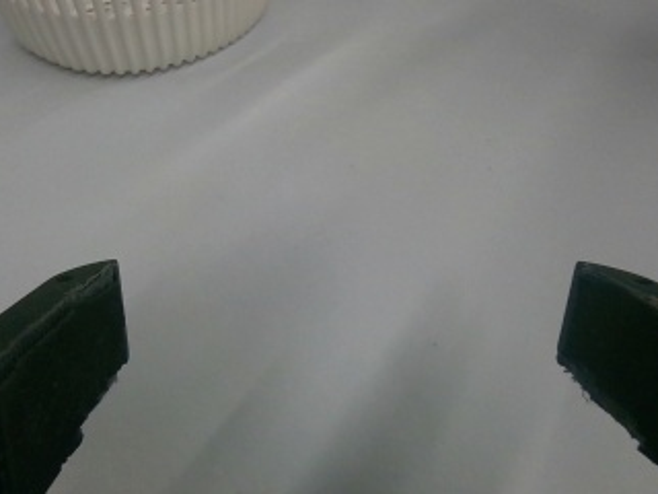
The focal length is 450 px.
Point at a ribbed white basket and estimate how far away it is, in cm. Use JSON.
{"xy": [136, 36], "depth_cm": 20.6}
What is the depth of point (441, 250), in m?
0.171
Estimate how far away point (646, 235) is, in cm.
18.3
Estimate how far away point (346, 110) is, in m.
0.222
